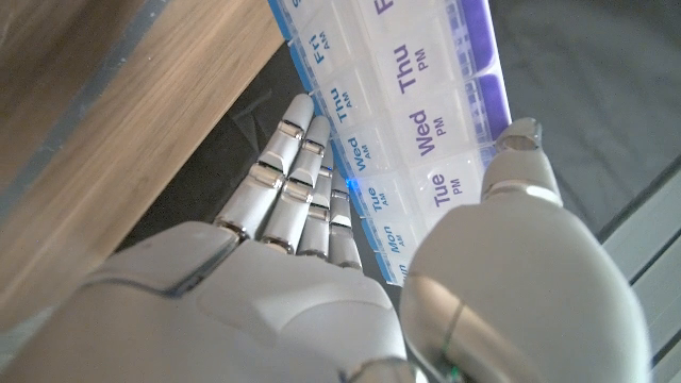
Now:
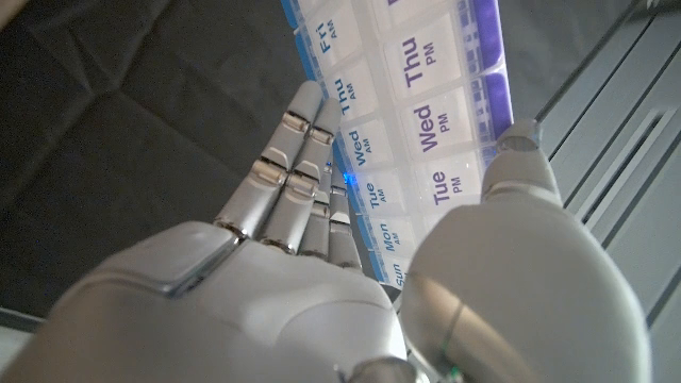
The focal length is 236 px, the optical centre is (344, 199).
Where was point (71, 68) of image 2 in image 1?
[251, 129]
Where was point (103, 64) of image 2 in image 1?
[270, 126]
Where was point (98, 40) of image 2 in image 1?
[270, 111]
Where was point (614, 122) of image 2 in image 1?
out of view
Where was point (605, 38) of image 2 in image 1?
out of view
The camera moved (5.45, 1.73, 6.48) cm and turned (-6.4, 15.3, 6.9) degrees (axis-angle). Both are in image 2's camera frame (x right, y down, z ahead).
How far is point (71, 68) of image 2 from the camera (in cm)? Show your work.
Same point in image 1: (251, 129)
Lens distortion: small, but non-square pixels can throw off triangulation
Depth ≈ 32.2 cm
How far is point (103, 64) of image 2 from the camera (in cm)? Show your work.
Same point in image 1: (270, 126)
Lens distortion: small, but non-square pixels can throw off triangulation
Depth ≈ 33.2 cm
